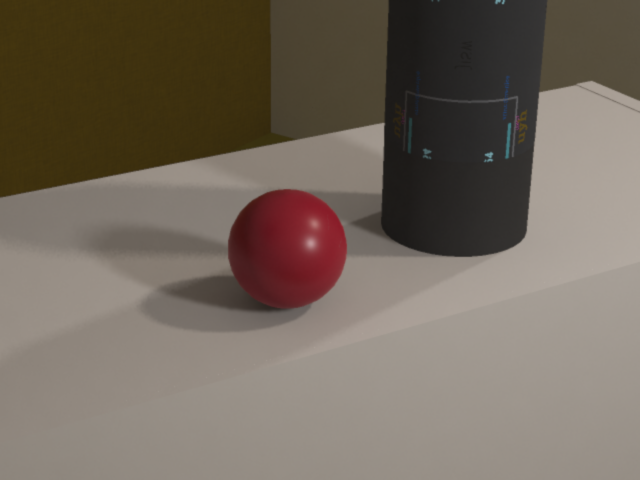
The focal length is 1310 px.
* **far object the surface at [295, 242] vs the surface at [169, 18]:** The surface at [169, 18].
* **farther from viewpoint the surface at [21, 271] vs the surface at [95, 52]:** The surface at [95, 52].
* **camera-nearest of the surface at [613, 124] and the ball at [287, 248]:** The ball at [287, 248].
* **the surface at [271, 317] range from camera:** 0.468 metres.
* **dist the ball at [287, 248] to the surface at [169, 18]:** 3.437 metres.
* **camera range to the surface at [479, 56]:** 0.480 metres.
